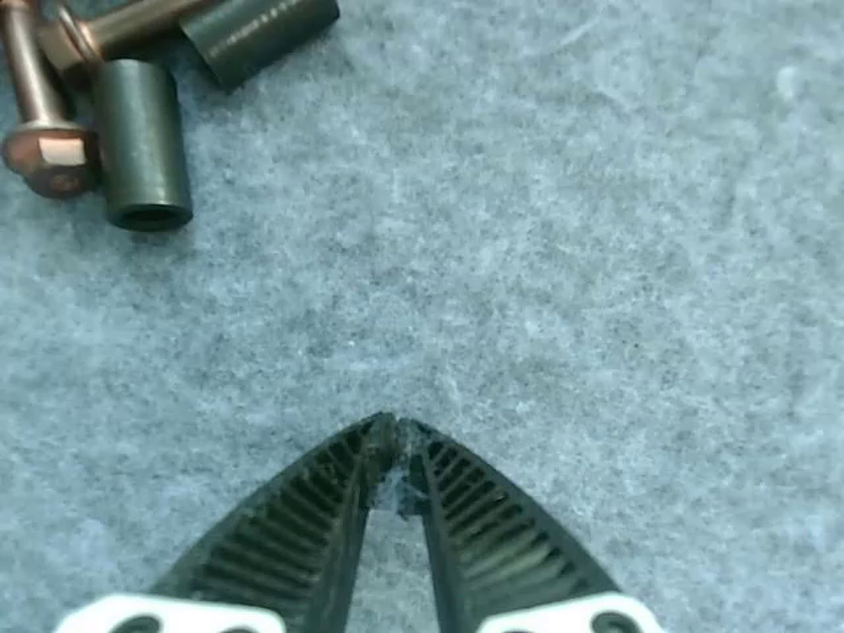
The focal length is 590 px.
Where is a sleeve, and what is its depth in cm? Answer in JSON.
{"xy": [143, 144], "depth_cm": 13.2}
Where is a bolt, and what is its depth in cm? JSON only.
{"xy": [36, 121], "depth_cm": 13.0}
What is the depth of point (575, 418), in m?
0.14
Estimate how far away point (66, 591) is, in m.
0.13
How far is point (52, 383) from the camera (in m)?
0.14
